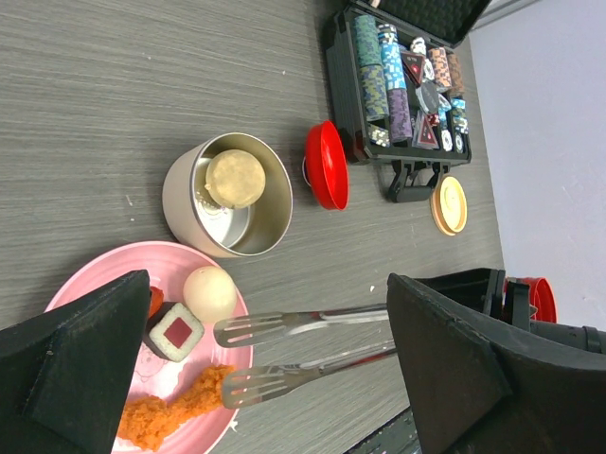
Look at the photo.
what is distance between the spot at pixel (441,305) and the spot at pixel (162,390)
Use millimeters.
319
What's the camera-distance offset of the spot at pixel (423,95) beyond the spot at pixel (346,27) (millimeters)?
111
What's the distance to the spot at pixel (346,302) from the camera position (millimeters)?
557
distance from camera to the spot at pixel (162,390) (millimeters)?
354
Tell me how far into the scene the spot at pixel (184,202) sits, measured from the camera. Use millimeters.
346
